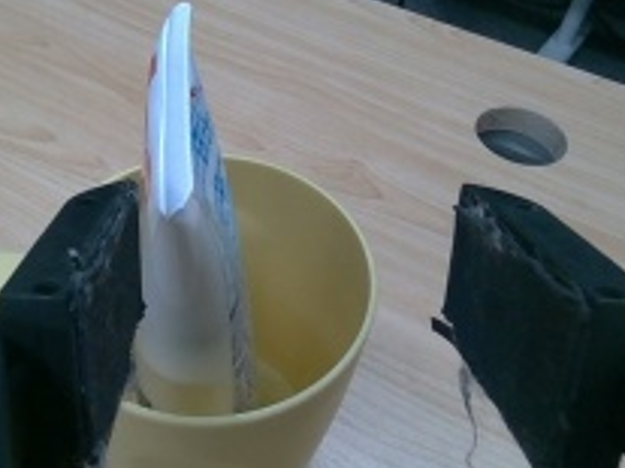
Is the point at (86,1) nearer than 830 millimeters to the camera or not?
Yes
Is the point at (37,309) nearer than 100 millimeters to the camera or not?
Yes
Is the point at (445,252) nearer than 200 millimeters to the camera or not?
No
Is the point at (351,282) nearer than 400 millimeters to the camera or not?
Yes
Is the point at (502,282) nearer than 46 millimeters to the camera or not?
No
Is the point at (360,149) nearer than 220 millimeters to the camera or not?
No
